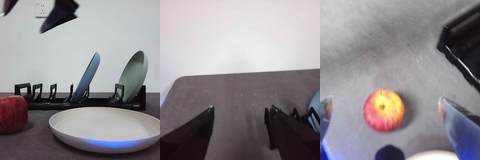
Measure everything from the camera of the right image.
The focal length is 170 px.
1. At what distance from the camera does the rack located at (475, 50) appear?
A. 66.2 cm B. 34.1 cm
B
2. At what distance from the camera does the apple located at (384, 110) appear?
A. 92.9 cm B. 27.1 cm C. 14.6 cm D. 50.2 cm
B
3. how far the rack located at (475, 50) from the apple located at (384, 110)
A. 21.9 cm B. 46.0 cm C. 203.2 cm D. 96.7 cm
A
4. In the real world, how wide is the apple located at (384, 110)?
A. 6.8 cm B. 3.3 cm C. 13.7 cm D. 1.6 cm
A
